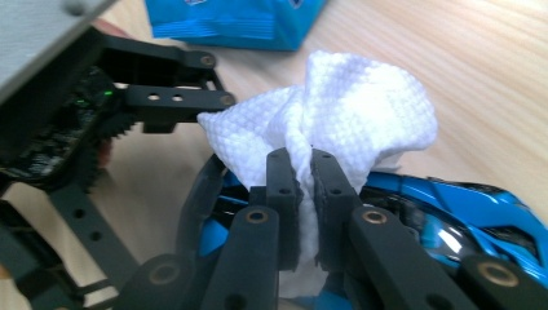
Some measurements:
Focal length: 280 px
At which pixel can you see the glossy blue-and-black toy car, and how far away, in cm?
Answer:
<465, 207>, 10.9 cm
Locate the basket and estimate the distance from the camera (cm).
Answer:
I don't see the basket anywhere in the frame.
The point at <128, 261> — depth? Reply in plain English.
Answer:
The distance between the lens and the point at <128, 261> is 10.3 cm.
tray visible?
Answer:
No.
